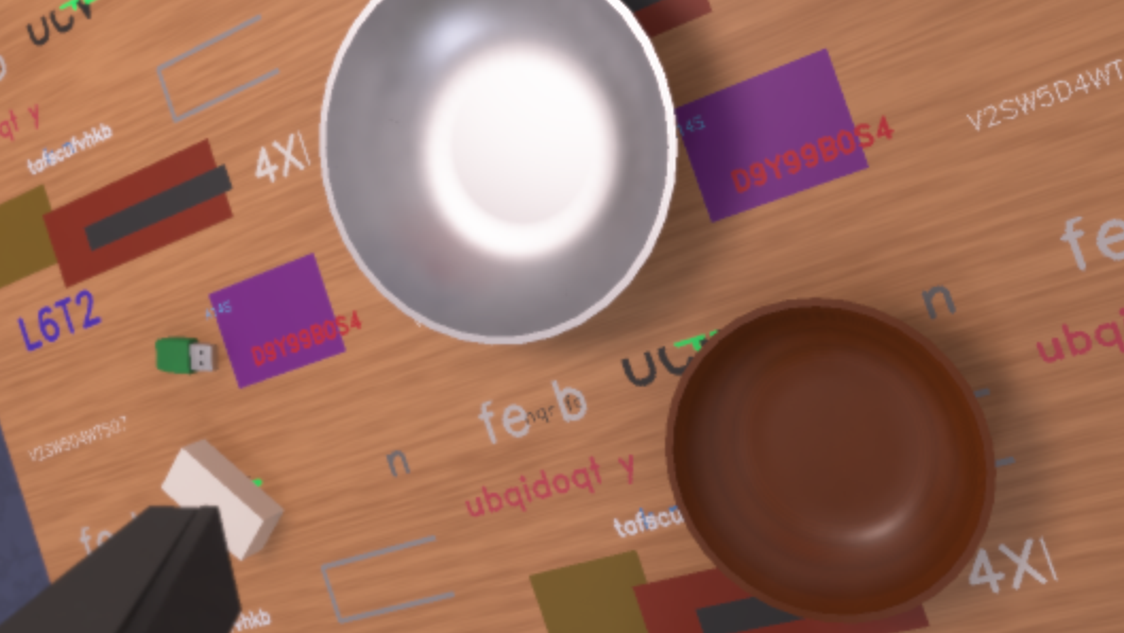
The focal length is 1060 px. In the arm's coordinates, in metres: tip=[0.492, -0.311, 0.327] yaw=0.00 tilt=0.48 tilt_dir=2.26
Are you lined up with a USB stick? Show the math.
USB stick: pixel (185, 355)
Spot straight below the gripper: (947, 254)
Error right in the image ≈ -0.335 m
Error up in the image ≈ -0.065 m
Image right, in the arm's axes = (cos(yaw), sin(yaw)) = (cos(0.00), sin(0.00)) = (1.000, 0.000)
Image up, in the arm's axes = (-sin(yaw), cos(yaw)) = (0.000, 1.000)
Move = error right × image right + error up × image up = -0.335 × (1.000, 0.000) + (-0.065) × (0.000, 1.000) = (-0.335, -0.065) m
Goal = tip + move = (0.492, -0.311) + (-0.335, -0.065) = (0.157, -0.376) m
Distance to move = √((-0.335)² + (-0.065)²) = 0.341 m
Lined up (within 0.02 m)? 0.341 ≥ 0.02, so no
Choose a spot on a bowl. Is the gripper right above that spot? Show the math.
Bowl: pixel (829, 459)
Spot straight below the gripper: (947, 254)
Error right in the image ≈ -0.039 m
Error up in the image ≈ -0.078 m
Image right, in the arm's axes = (cos(yaw), sin(yaw)) = (cos(0.00), sin(0.00)) = (1.000, 0.000)
Image up, in the arm's axes = (-sin(yaw), cos(yaw)) = (0.000, 1.000)
Move = error right × image right + error up × image up = -0.039 × (1.000, 0.000) + (-0.078) × (0.000, 1.000) = (-0.039, -0.078) m
Goal = tip + move = (0.492, -0.311) + (-0.039, -0.078) = (0.453, -0.389) m
Distance to move = √((-0.039)² + (-0.078)²) = 0.087 m
Lined up (within 0.02 m)? 0.087 ≥ 0.02, so no
